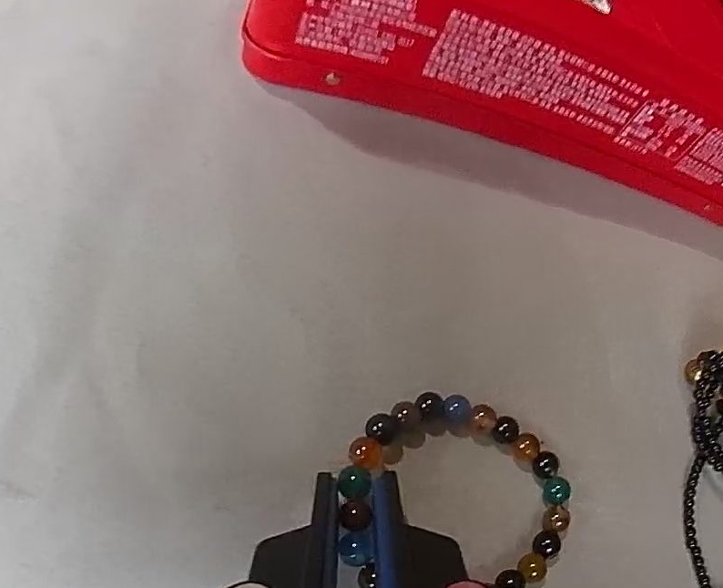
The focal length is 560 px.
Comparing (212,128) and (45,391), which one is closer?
(45,391)

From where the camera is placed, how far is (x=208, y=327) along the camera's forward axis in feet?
0.449

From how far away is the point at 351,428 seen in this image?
13.6 cm

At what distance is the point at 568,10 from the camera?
0.153 meters

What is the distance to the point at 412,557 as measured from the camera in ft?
0.285

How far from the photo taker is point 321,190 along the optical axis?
0.168 m

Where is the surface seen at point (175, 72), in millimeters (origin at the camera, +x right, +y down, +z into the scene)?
(-64, -78, 176)

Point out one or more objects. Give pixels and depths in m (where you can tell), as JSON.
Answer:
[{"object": "box", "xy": [492, 60], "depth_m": 0.174}, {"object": "multicoloured bead bracelet", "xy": [499, 432]}]

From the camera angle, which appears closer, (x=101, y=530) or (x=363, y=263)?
(x=101, y=530)

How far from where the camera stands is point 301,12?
6.31 inches

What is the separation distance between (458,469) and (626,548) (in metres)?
0.063

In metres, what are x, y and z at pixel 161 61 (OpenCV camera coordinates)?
(-0.070, -0.083, 0.176)

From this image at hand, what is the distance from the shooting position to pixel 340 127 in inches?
7.25

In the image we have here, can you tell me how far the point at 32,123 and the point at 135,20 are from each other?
0.063 m

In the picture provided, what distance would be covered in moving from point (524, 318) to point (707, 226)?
14.2 cm

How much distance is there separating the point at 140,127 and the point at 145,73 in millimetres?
27

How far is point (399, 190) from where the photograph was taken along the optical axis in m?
0.179
